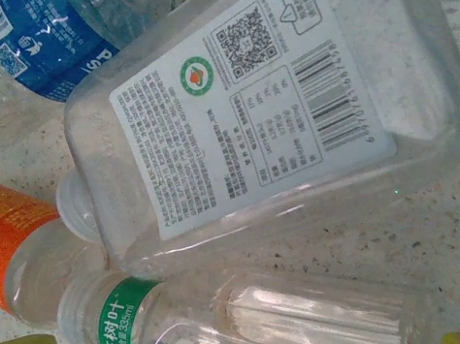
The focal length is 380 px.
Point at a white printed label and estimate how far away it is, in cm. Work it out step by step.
Position in the image: (255, 109)
Edges: (206, 26), (278, 192)
Size in the image = √((278 − 206)² + (192 − 26)²) = 181 px
True size ≈ 5.8 cm
Distance = focal length × true size / size in the image = 380 × 5.8 / 181 = 12.2 cm
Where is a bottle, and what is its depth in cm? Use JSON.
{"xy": [1, 240], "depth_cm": 17.4}
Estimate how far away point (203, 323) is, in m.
0.135
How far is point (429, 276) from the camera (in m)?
0.153
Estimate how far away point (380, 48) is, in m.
0.101
